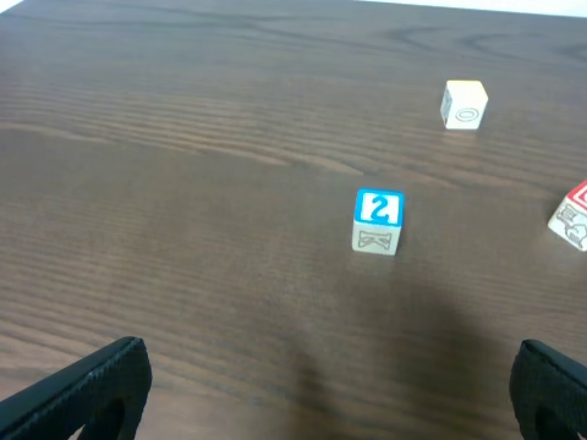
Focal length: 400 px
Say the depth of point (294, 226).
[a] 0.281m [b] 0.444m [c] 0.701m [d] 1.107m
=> [a]
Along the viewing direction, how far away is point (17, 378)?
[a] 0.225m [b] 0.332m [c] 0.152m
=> [a]
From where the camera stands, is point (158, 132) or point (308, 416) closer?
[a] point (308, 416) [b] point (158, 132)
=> [a]
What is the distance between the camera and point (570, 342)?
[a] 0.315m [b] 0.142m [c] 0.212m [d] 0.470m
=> [c]
